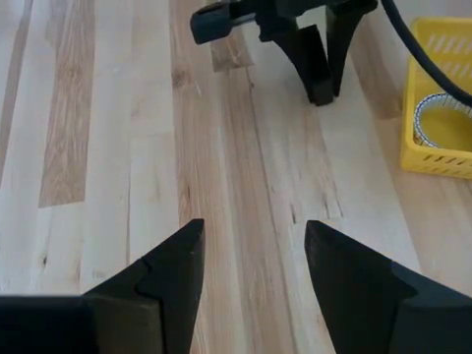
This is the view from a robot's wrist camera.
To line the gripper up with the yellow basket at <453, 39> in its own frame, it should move 0.163 meters right and 0.070 meters up.
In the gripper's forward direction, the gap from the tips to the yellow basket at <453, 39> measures 0.169 meters.
